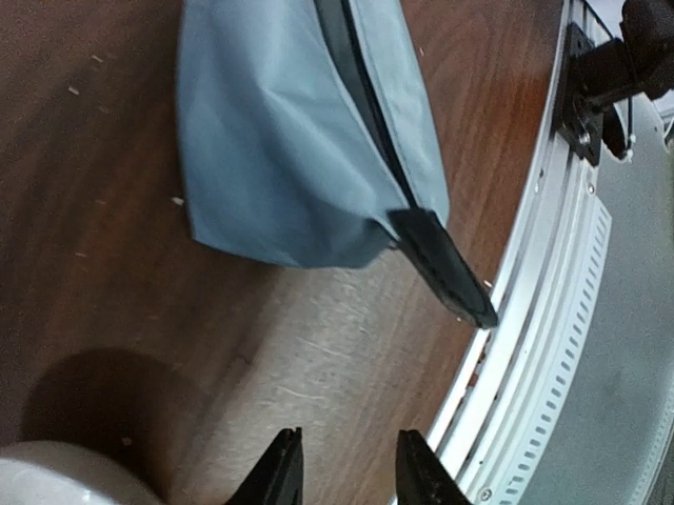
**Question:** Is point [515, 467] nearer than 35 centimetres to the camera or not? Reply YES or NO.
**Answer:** YES

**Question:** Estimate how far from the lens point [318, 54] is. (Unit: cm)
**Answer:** 8.7

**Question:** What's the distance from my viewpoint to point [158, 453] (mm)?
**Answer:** 141

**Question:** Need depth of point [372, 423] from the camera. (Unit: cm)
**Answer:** 18.5

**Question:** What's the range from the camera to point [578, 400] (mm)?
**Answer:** 256

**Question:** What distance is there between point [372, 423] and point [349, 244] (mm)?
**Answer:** 133

